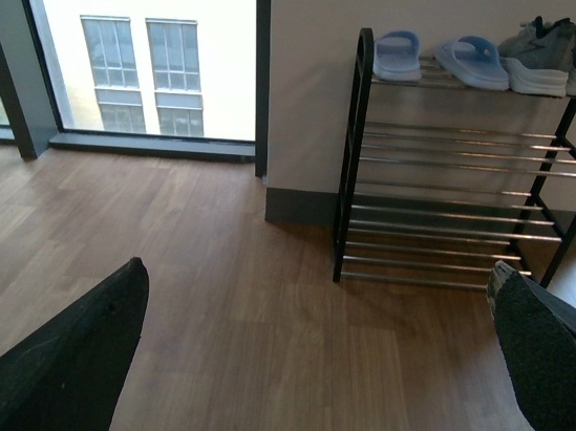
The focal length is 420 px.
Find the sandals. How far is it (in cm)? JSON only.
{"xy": [471, 63], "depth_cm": 75.0}
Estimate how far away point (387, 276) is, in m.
0.967
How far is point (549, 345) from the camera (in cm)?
7.8
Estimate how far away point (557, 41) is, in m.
0.666
